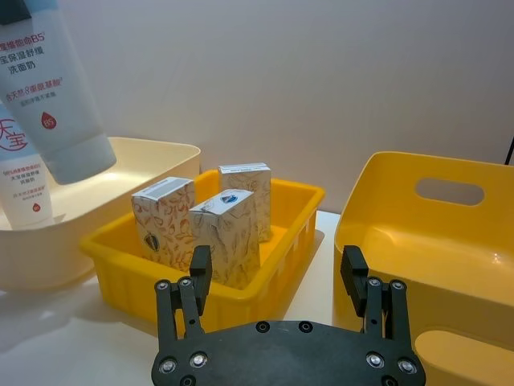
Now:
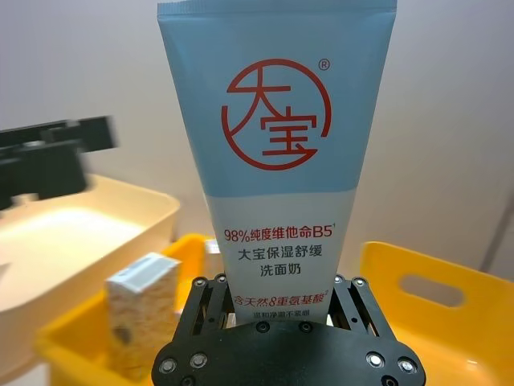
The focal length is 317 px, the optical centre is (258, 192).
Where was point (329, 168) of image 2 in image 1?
moved
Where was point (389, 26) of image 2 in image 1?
moved
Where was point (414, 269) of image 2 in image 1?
[429, 173]
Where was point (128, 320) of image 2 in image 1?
[153, 228]
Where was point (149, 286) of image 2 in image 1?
[166, 197]
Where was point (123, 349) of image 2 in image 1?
[154, 253]
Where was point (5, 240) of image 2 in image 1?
[59, 198]
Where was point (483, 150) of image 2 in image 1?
[491, 35]
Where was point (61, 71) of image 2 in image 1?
[79, 46]
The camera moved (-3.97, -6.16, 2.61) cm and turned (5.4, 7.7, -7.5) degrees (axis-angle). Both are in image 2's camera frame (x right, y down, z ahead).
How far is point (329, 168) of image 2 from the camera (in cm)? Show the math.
Match in image 1: it moved, so can't triangulate
Estimated depth ≈ 9.2 cm
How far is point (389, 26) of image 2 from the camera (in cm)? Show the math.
Match in image 1: it moved, so can't triangulate
Estimated depth ≈ 7.5 cm
